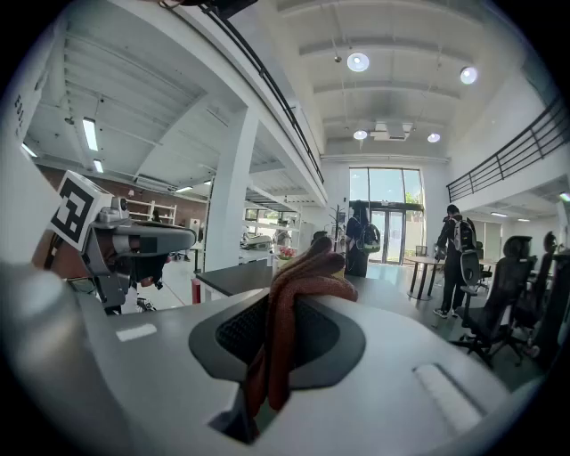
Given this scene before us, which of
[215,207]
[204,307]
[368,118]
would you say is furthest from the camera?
[368,118]

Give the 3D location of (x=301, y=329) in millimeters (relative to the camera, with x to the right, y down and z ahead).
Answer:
(12, 79, 84)

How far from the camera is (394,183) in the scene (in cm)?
452.0

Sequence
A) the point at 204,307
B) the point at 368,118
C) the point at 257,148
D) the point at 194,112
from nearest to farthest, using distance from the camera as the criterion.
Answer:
the point at 204,307 → the point at 194,112 → the point at 257,148 → the point at 368,118

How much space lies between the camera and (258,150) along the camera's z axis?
2.478m

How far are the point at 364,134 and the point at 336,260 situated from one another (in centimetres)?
565.7

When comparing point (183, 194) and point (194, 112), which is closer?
point (194, 112)

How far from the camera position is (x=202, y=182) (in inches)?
150.08

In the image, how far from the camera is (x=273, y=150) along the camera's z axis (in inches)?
79.07

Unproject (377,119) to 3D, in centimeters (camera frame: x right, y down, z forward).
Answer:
(328.2, -367.7, 348.5)

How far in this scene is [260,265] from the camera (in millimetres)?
1168

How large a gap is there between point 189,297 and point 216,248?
1.797 m

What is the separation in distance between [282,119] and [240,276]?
2.016 meters

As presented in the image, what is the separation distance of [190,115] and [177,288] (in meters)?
3.118

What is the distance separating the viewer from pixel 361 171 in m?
5.204

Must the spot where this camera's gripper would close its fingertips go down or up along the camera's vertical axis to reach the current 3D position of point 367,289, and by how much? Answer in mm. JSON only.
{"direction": "down", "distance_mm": 405}

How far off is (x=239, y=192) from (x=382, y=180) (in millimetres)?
5988

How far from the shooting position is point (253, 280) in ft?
2.625

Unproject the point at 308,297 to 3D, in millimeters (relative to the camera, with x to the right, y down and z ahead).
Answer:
(16, 50, 84)

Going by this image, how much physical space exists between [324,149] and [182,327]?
6.605 metres

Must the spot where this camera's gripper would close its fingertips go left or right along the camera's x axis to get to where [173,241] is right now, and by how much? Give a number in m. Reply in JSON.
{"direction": "left", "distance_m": 0.128}

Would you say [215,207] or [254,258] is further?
[254,258]

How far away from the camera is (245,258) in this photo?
1.430 metres

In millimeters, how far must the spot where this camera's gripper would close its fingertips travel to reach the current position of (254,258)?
1550

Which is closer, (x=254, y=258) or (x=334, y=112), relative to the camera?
(x=254, y=258)

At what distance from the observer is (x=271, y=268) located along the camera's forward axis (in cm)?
112.3

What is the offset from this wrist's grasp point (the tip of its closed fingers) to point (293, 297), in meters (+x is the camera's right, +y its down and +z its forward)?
(0.013, 0.000, -0.019)
